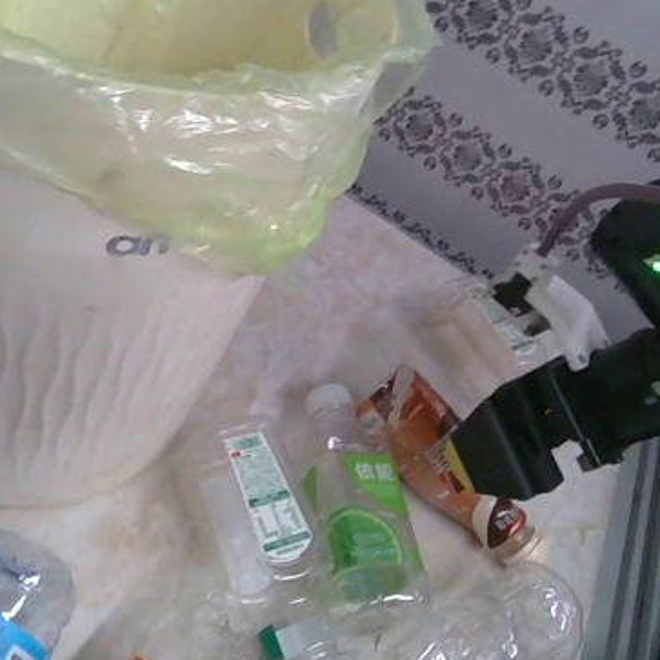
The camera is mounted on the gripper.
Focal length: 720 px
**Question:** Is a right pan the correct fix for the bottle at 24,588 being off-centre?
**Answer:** No.

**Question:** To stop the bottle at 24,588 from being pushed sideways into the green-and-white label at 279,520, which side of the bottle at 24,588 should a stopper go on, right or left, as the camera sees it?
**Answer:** Right.

